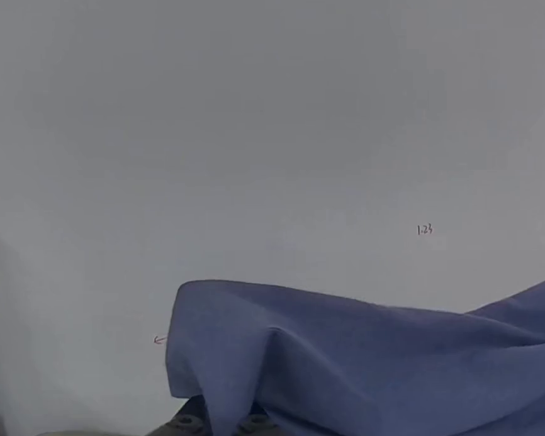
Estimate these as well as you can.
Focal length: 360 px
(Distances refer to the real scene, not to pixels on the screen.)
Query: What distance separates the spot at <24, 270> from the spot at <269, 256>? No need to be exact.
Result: 629 millimeters
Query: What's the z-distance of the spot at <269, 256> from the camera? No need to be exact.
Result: 782 millimeters
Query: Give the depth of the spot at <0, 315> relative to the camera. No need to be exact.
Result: 765 millimeters
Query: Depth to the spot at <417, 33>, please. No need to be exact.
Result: 765 millimeters
